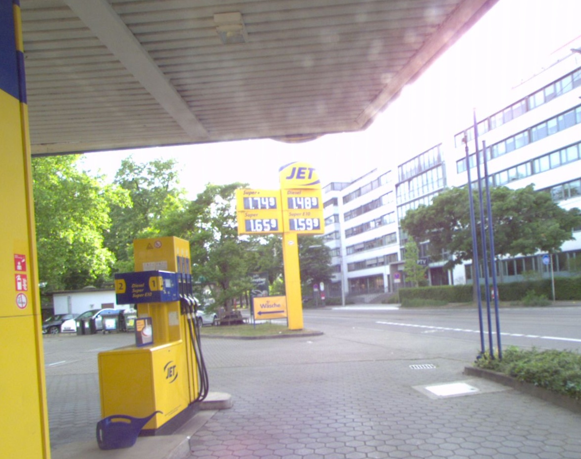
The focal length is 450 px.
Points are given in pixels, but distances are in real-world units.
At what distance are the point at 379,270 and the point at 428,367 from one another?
206ft

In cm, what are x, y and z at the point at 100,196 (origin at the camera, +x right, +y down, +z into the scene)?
(-1583, -251, 4048)

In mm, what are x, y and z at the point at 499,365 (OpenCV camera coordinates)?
(3709, 2379, 7423)

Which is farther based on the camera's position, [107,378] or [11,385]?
[107,378]

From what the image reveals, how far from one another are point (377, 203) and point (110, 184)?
42984 mm

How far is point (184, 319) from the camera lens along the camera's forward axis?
5.73 metres

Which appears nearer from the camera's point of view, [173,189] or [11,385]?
[11,385]

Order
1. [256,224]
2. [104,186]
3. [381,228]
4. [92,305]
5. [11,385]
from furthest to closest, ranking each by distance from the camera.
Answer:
[381,228], [104,186], [92,305], [256,224], [11,385]

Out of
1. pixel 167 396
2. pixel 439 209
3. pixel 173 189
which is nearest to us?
pixel 167 396

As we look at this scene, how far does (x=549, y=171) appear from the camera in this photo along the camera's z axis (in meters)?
41.1

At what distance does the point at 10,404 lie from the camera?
256 cm

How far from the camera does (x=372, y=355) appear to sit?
487 inches

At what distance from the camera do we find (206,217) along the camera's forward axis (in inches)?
1087

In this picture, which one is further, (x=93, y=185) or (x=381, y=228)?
(x=381, y=228)

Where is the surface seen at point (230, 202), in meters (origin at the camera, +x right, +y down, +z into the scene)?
(-3.43, -1.46, 27.80)

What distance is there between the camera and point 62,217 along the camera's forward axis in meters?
36.6

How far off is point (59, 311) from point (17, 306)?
38.2 meters

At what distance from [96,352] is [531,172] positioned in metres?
41.6

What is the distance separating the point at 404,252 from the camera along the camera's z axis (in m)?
63.2

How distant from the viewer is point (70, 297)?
3689cm

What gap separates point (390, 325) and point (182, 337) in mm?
18828

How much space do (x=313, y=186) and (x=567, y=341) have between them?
1268cm

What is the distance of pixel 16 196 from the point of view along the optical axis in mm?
2876
